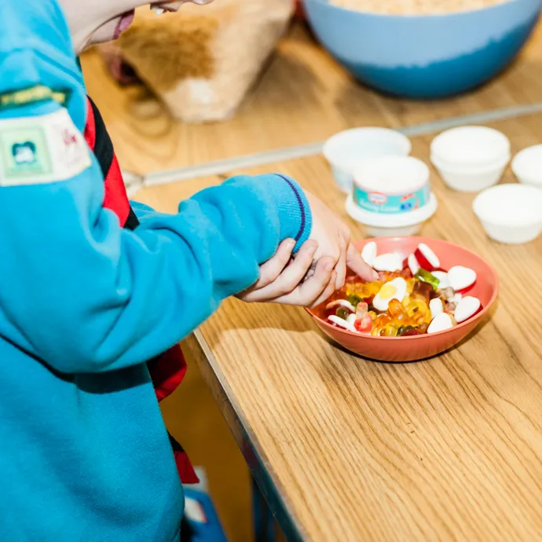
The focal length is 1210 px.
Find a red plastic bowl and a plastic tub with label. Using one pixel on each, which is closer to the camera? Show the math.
Red plastic bowl: pixel (420, 341), depth ≈ 86.1 cm
Plastic tub with label: pixel (391, 195), depth ≈ 103.4 cm
Depths: 86.1 < 103.4
Closer: red plastic bowl
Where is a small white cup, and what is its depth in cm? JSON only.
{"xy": [360, 149], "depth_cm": 117.5}
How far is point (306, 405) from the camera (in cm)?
87.3
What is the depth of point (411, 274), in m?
0.952
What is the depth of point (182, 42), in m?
1.287
